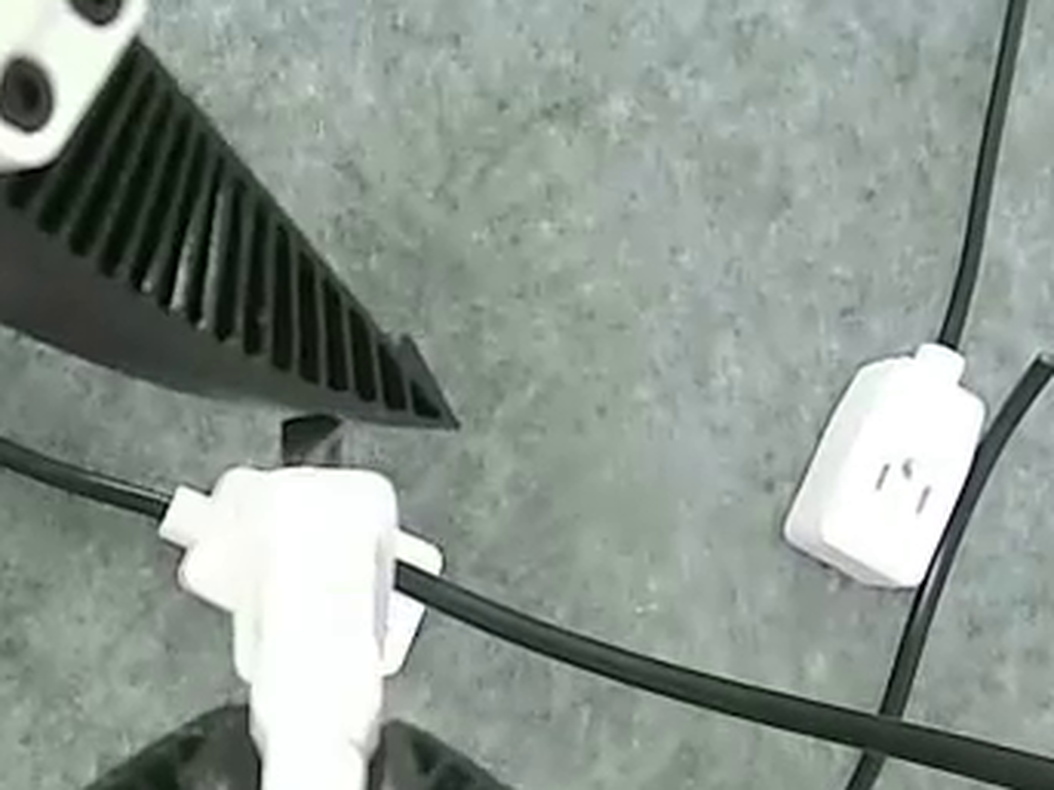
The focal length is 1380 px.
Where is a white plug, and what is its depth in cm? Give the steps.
Location: (898, 447)
Edge pixels: (845, 571), (940, 348)
Size in the image = sqrt((940 - 845)^2 + (571 - 348)^2) = 242 px
Actual size ≈ 5.8 cm
Depth = focal length * actual size / size in the image = 1380 * 5.8 / 242 = 33.1 cm
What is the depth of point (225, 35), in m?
0.297
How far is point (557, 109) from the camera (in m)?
0.319
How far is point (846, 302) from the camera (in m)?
0.342
